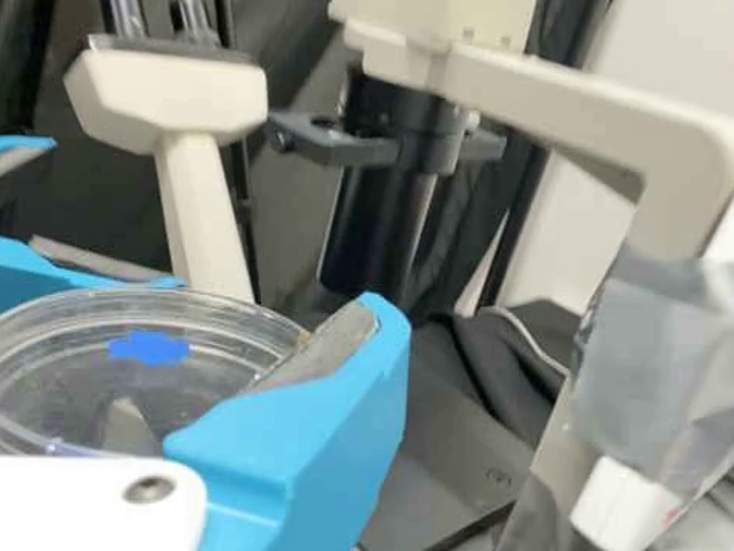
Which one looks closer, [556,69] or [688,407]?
[688,407]

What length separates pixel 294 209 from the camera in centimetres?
108.2

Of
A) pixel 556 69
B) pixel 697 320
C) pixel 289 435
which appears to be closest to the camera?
pixel 289 435

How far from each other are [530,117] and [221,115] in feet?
0.915

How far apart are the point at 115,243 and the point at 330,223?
26.20 inches

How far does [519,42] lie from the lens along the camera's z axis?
0.302 metres

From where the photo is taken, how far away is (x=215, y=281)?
17.55 inches

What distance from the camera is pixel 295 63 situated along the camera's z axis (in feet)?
3.060

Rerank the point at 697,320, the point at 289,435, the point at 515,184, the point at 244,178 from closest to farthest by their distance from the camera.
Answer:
1. the point at 289,435
2. the point at 697,320
3. the point at 244,178
4. the point at 515,184

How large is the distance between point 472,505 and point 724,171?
0.678 feet

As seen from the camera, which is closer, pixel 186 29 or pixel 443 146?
pixel 443 146

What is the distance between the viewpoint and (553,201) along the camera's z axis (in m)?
1.052

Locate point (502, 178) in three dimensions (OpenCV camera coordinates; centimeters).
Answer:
(22.4, -16.0, 109.8)

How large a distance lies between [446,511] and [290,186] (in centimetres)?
78.8

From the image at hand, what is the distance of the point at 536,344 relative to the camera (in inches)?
35.59

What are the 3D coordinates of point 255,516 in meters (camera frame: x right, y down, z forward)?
(-0.012, 0.025, 0.072)

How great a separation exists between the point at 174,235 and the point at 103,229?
0.493 meters

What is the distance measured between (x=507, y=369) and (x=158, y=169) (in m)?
0.528

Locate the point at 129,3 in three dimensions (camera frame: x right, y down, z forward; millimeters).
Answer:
(-160, -184, 446)

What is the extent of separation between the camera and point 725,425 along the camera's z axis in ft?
0.661

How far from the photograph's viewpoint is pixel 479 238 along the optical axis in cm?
114.7

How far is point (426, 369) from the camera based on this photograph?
438 mm

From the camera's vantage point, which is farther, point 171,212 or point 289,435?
point 171,212
